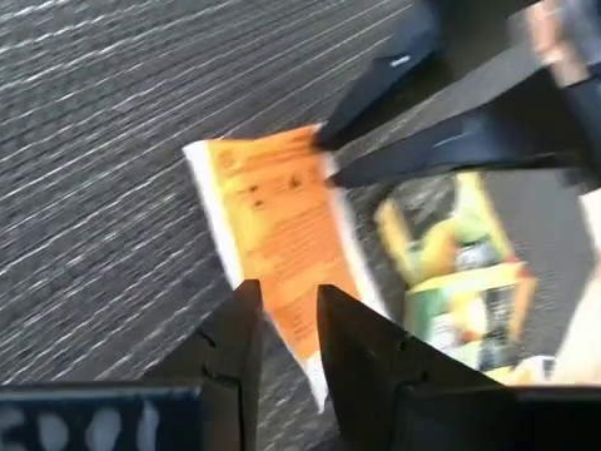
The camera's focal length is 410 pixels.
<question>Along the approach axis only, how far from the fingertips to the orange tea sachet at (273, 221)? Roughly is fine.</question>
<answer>0.03 meters.</answer>
